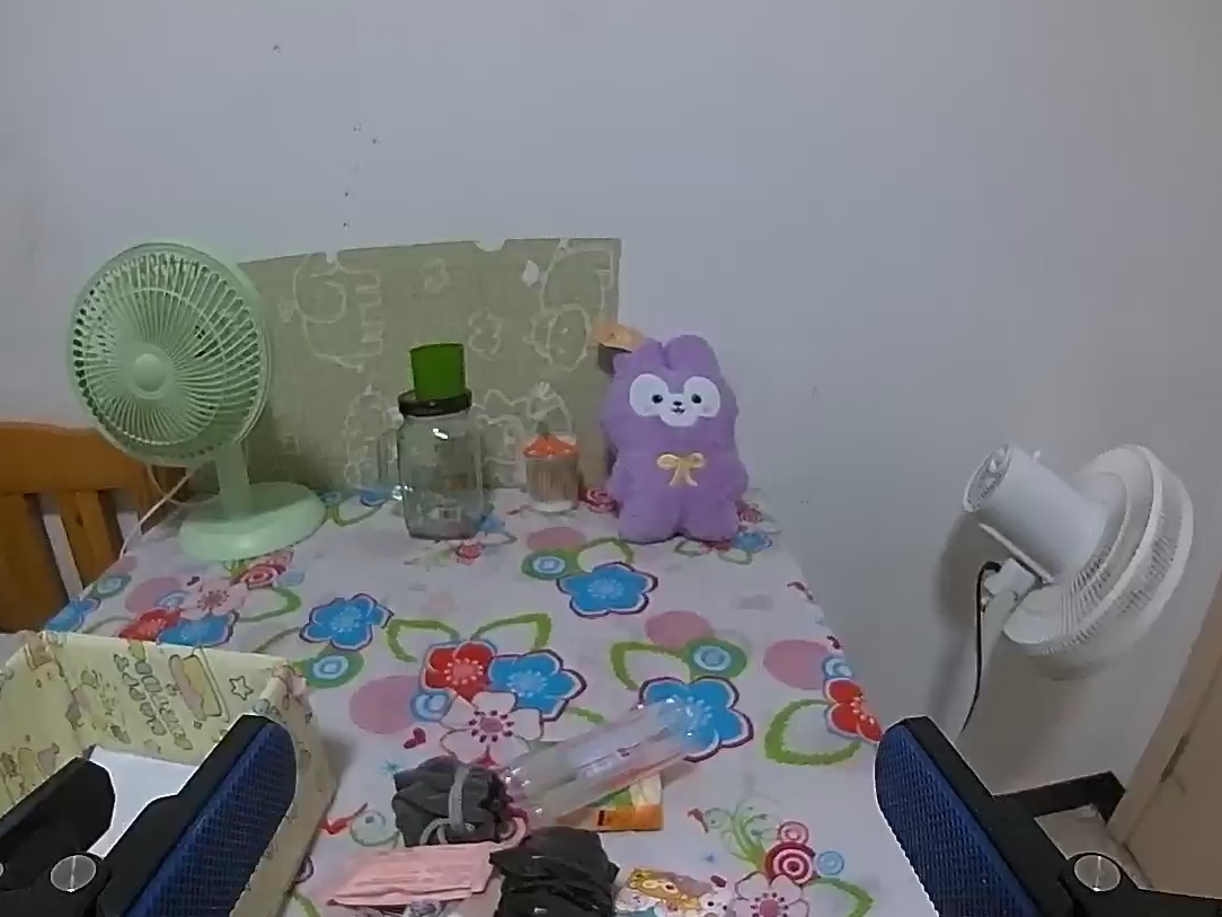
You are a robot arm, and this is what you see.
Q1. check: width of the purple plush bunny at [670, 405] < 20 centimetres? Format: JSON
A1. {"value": true}

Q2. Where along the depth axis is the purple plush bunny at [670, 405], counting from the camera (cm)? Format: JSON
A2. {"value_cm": 67.1}

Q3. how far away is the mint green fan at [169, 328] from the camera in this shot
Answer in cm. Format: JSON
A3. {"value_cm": 50.1}

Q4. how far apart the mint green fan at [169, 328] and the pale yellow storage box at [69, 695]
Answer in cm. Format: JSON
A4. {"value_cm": 31.9}

